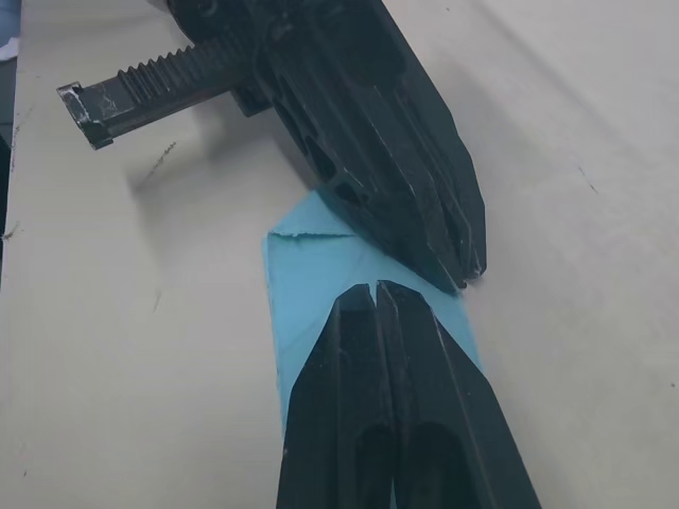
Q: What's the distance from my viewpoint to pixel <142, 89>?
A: 9.8 centimetres.
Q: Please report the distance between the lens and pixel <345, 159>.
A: 9.8 centimetres.
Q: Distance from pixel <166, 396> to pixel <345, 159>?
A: 6.6 centimetres.
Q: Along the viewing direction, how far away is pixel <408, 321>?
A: 7.5 centimetres.
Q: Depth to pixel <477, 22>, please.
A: 16.4 centimetres.
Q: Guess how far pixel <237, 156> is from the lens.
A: 12.3 centimetres.
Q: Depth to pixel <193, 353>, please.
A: 9.5 centimetres.
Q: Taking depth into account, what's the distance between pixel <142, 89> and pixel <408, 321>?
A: 8.1 centimetres.
